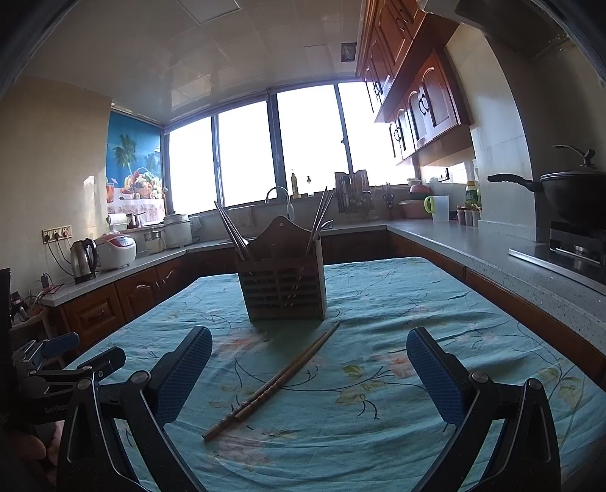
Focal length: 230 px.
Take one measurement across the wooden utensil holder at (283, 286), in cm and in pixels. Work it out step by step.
Real size: about 18.0 cm
Edge pixels: (280, 217), (281, 318)
Size in pixels = sqrt((281 - 280)^2 + (318 - 217)^2) = 101 px
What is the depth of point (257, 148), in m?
1.792
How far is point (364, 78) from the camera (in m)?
1.395
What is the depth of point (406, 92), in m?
1.036
